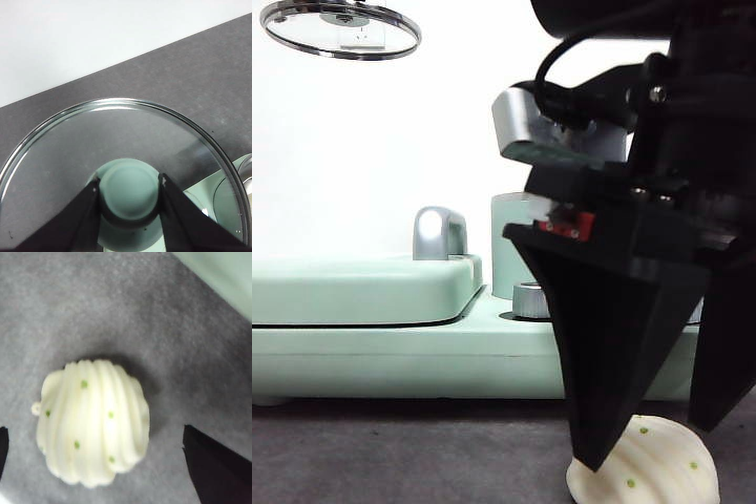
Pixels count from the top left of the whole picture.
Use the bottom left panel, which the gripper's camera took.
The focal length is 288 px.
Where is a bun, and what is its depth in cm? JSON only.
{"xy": [94, 428], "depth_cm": 12.0}
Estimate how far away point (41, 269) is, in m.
0.139
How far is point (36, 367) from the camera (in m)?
0.147
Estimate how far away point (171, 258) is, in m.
0.134
